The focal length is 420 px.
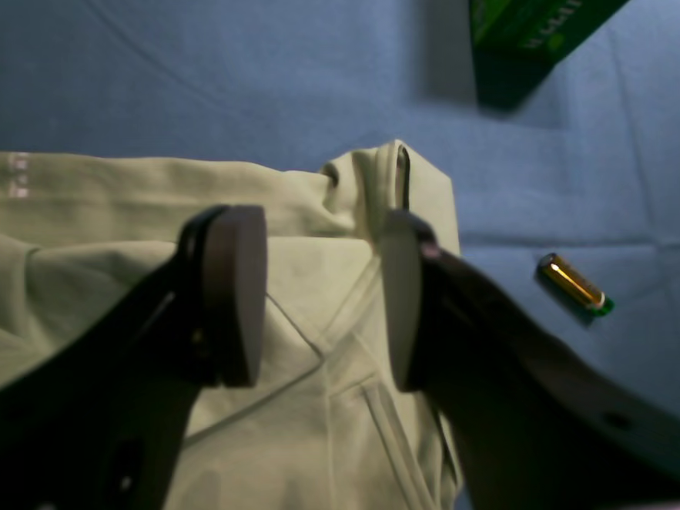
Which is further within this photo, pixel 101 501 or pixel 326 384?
pixel 326 384

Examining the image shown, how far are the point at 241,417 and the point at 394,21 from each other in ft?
0.84

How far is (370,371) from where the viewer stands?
21.6 centimetres

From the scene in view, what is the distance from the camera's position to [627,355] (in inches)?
10.83

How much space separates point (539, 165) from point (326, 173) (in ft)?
0.49

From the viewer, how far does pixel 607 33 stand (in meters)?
0.33

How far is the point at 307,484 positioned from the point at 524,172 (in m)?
0.23

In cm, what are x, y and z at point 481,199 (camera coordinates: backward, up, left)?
(-27.0, 3.5, -8.8)

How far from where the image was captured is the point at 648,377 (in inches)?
10.85

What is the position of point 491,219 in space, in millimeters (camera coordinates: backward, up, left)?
(-269, 22, -94)

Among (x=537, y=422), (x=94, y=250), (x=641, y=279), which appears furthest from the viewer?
(x=641, y=279)

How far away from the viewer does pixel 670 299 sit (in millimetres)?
294

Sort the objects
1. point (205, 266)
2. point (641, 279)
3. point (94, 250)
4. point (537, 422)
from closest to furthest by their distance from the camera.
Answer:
point (537, 422), point (205, 266), point (94, 250), point (641, 279)

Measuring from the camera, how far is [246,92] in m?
0.24

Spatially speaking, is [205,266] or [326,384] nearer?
[205,266]

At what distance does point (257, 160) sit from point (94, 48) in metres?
0.10

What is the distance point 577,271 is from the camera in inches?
10.95

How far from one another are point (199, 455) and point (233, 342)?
12.6 centimetres

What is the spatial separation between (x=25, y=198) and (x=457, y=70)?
262mm

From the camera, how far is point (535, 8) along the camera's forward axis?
259 millimetres

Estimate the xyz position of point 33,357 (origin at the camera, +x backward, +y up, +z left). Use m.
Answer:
(-0.172, -0.043, 0.131)

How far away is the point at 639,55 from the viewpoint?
1.095ft

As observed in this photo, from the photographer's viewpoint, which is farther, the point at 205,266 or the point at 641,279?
the point at 641,279
